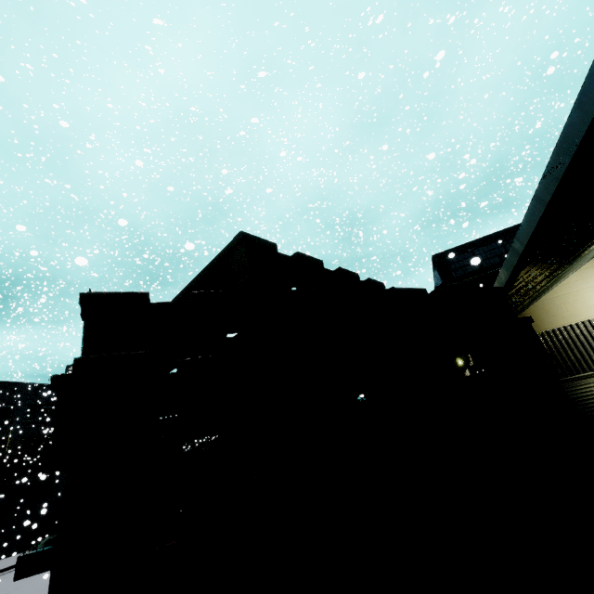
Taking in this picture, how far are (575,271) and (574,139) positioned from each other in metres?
10.3

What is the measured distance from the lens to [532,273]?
5285 millimetres

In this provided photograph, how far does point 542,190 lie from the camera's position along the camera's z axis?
3047 mm

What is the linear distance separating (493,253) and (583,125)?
1386 centimetres

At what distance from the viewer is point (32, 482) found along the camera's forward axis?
80.4 feet

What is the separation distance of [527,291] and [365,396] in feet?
47.4

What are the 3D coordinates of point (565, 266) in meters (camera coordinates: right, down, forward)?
(6.66, -0.75, 7.36)

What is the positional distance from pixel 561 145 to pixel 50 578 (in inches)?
162

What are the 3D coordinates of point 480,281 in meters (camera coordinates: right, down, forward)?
(6.78, -0.57, 10.99)

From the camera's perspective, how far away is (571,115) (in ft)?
7.60

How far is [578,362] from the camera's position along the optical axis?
9180 millimetres

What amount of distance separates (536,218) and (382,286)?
2.83 metres

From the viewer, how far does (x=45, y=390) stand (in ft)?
113

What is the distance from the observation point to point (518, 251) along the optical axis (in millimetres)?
4109

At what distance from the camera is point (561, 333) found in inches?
377

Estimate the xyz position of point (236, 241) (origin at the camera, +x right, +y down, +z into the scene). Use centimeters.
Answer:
(-23, -21, 111)

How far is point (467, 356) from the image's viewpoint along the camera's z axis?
12.6 metres
